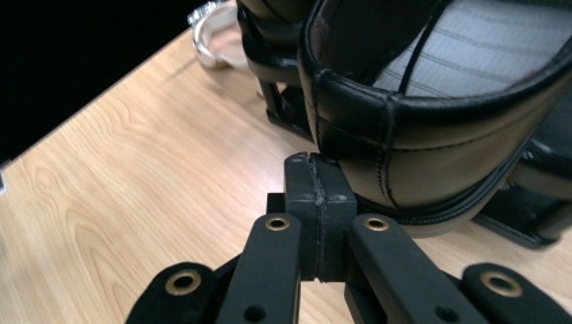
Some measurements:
point column 421, row 153 camera distance: 77 millimetres
the black leather shoe near column 432, row 115 depth: 68 millimetres
nearer of point column 325, row 303 and point column 221, row 39: Point column 325, row 303
3D dist the black leather shoe near column 432, row 115 to point column 421, row 153: 13 millimetres
larger camera distance point column 92, row 51 or point column 135, row 166: Point column 92, row 51
point column 139, row 154 distance from viewpoint: 345 millimetres
measured depth of point column 22, row 300: 273 millimetres
